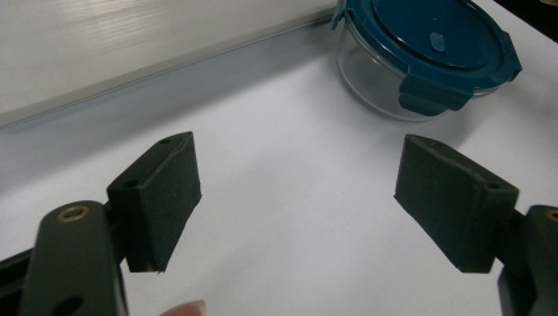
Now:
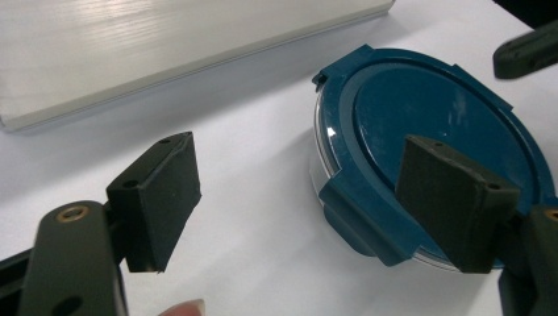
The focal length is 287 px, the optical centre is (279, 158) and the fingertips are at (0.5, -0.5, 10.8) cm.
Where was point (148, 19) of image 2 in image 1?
[130, 16]
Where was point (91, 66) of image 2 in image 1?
[73, 64]
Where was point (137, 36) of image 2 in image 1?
[119, 33]
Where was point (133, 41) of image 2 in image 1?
[115, 38]
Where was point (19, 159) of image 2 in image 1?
[6, 156]
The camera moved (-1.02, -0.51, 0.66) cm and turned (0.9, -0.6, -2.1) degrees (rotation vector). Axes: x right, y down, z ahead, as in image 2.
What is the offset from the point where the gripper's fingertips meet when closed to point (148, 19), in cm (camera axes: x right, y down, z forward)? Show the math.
In image 1: (130, 16)
Lens distortion: small
With the camera's turn undone = (130, 16) rotated by (-0.9, 0.6, 2.1) degrees = (140, 17)
Shift in x = 140 − 148 = -8 px, too small to triangulate
Depth ≈ 23.6 cm
Right of the camera ≈ -10.9 cm
Down from the camera ≈ -11.6 cm
Offset = (right, down, depth) − fingertips = (-10.9, -11.6, 23.6) − (0.5, -0.5, 10.8) = (-11.4, -11.1, 12.8) cm
Between the fingers? no
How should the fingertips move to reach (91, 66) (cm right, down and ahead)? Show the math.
In image 1: (73, 64)
Lens distortion: small
With the camera's turn undone = (73, 64) rotated by (-0.9, 0.6, 2.1) degrees = (82, 62)
Shift in x = 82 − 91 = -9 px, too small to triangulate
Depth ≈ 20.0 cm
Right of the camera = (x − centre x) × depth ÷ focal length = (91 − 279) × 20.0 ÷ 287 = -13.1 cm
Down from the camera = (y − centre y) × depth ÷ focal length = (66 − 158) × 20.0 ÷ 287 = -6.4 cm
Offset = (right, down, depth) − fingertips = (-13.1, -6.4, 20.0) − (0.5, -0.5, 10.8) = (-13.6, -5.9, 9.2) cm
Between the fingers? no
